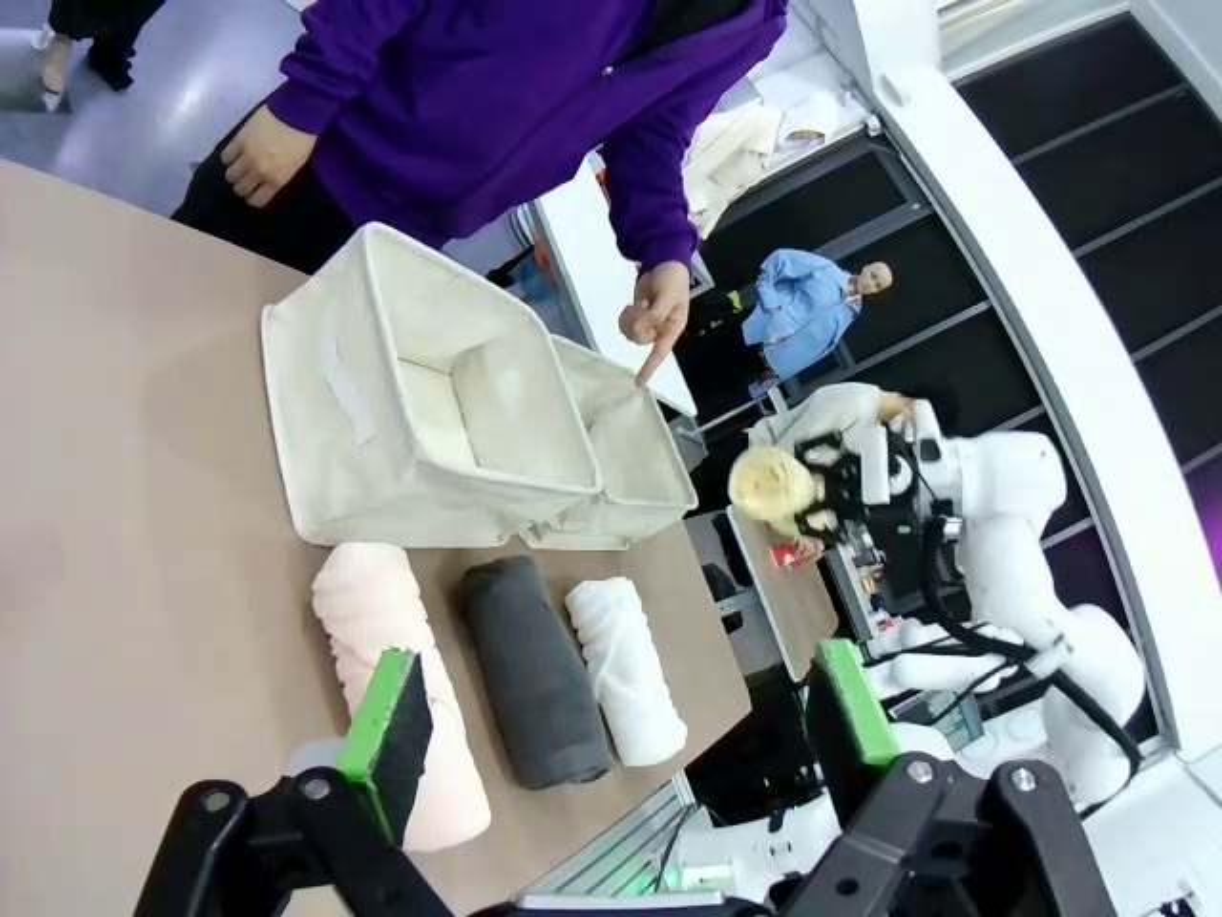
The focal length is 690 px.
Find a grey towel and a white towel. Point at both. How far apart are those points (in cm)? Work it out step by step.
Grey towel: pixel (548, 721), depth ≈ 55.0 cm
White towel: pixel (604, 606), depth ≈ 73.4 cm
Difference across the image ≈ 7.7 cm
Depth difference = 73.4 − 55.0 = 18.4 cm
Straight-line distance = √(difference across the image² + depth difference²) = √(7.7² + 18.4²) = 19.9 cm
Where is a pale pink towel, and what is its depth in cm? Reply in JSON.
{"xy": [367, 591], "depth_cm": 43.9}
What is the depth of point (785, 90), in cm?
427.9
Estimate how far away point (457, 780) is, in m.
0.42
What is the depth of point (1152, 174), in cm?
327.6
